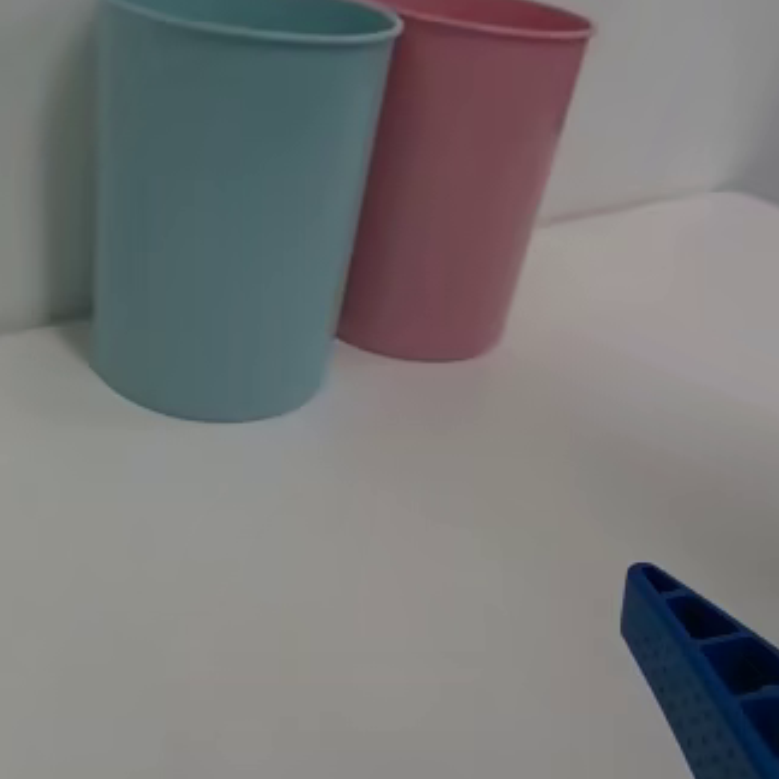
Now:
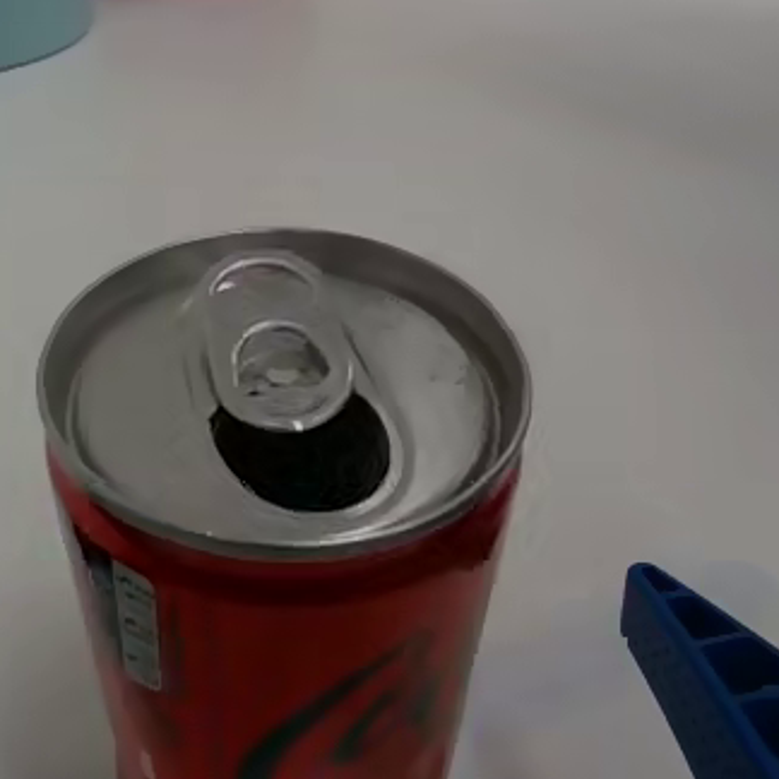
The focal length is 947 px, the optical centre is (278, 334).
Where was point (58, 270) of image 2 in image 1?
[298, 644]
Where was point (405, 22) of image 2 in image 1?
[575, 421]
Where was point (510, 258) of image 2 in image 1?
[639, 707]
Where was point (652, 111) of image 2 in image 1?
[773, 567]
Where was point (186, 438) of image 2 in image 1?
out of view
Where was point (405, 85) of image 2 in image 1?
[570, 495]
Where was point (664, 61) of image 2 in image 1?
out of view
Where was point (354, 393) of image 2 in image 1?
out of view
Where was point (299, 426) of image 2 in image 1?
out of view
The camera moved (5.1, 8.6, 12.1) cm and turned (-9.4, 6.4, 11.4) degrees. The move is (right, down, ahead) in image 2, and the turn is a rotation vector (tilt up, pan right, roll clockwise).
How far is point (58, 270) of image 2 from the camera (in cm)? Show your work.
Match in image 1: (298, 644)
Lens distortion: small
Without the rotation = (298, 644) rotated by (9.4, -6.4, -11.4) degrees = (237, 481)
Parallax in y = 481 - 270 = 211 px
Pixels from centre = 481 - 334 = 147 px
Depth = (focal length · move down - pixels from centre · move ahead) / parallax = (947 · 8.6 - 147 · 12.1) / 211 = (8144.2 - 1778.7) / 211 = 6365.5 / 211 = 30.2 cm
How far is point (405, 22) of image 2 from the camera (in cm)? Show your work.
Match in image 1: (575, 421)
Lens distortion: small
Without the rotation = (575, 421) rotated by (9.4, -6.4, -11.4) degrees = (459, 217)
Parallax in y = 217 - 22 = 195 px
Pixels from centre = 217 - 334 = -117 px
Depth = (focal length · move down - pixels from centre · move ahead) / parallax = (947 · 8.6 - (-117) · 12.1) / 195 = (8144.2 - (-1415.7)) / 195 = 9559.9 / 195 = 49.0 cm
